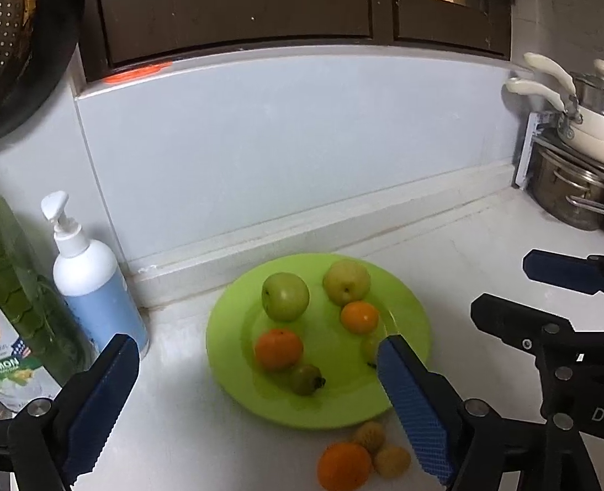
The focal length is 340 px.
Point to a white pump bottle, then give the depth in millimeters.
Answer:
[90, 281], 230 millimeters

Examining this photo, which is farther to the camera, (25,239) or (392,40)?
(392,40)

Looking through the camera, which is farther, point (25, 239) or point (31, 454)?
point (25, 239)

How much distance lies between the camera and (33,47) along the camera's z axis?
15.9cm

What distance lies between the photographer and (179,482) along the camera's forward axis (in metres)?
0.208

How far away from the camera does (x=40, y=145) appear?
22.9 cm

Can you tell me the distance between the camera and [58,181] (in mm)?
255

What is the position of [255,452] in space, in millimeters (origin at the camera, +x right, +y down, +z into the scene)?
(-33, 168, 237)

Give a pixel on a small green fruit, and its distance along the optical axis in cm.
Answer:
[305, 378], 26.6 cm

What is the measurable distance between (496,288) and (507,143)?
0.351 meters

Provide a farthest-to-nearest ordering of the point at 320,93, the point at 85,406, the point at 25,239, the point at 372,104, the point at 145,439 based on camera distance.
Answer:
the point at 372,104
the point at 320,93
the point at 145,439
the point at 25,239
the point at 85,406

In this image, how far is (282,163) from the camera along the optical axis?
0.369 meters

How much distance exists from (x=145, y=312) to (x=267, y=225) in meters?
0.179

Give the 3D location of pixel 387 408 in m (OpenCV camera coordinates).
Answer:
(0.073, 0.133, 0.250)

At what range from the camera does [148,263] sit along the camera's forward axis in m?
0.350

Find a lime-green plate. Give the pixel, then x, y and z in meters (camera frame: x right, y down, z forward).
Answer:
[336, 399], at (0.032, 0.130, 0.267)

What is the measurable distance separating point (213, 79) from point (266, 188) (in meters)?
0.136

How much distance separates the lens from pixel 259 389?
0.894ft

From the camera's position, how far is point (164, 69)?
27.2 centimetres

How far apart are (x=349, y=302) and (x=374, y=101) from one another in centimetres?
23.8
